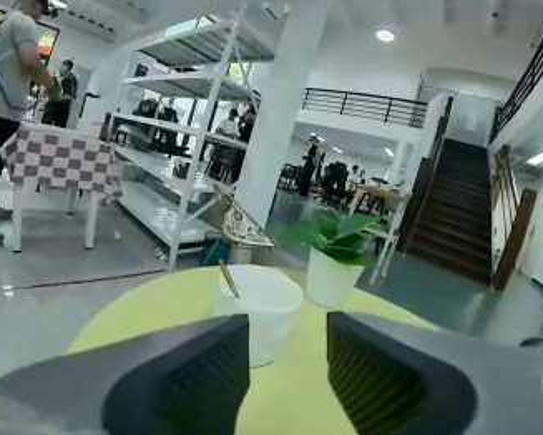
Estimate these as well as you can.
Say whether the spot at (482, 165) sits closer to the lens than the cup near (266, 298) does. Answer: No.
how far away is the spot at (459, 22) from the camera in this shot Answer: 4.08 metres.
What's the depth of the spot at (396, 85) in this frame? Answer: 5.41 metres.
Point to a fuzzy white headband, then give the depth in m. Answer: Not in view.
